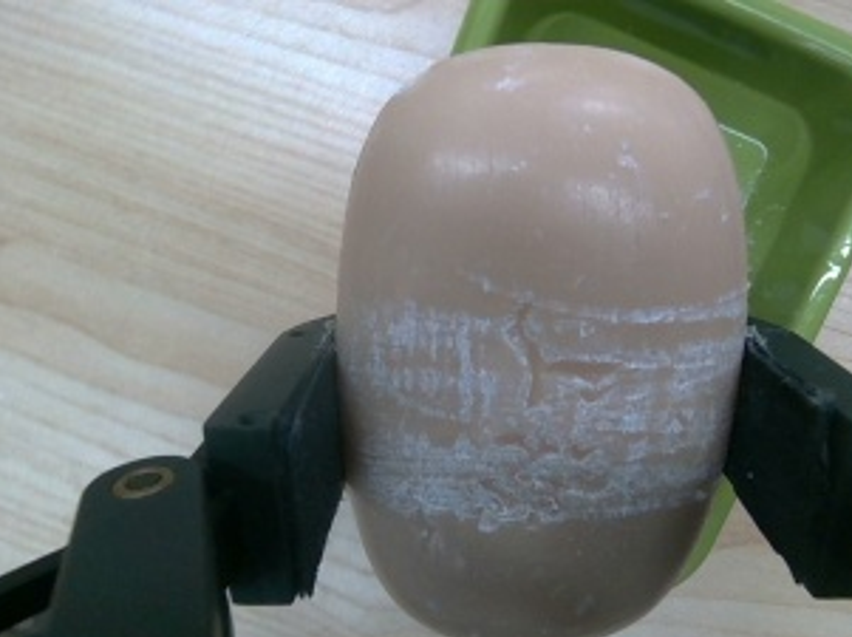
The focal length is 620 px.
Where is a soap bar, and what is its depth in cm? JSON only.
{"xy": [544, 278], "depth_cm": 7.1}
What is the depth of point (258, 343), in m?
0.161
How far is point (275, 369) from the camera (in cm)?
7.9
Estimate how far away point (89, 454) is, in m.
0.167
